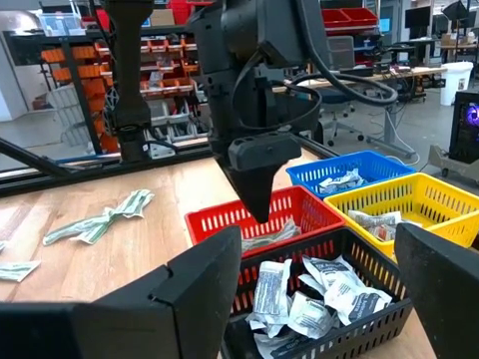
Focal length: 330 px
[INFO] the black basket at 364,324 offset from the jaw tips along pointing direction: 89 mm
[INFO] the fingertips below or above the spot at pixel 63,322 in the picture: above
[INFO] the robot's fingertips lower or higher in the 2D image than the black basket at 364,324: higher
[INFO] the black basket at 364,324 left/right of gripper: right
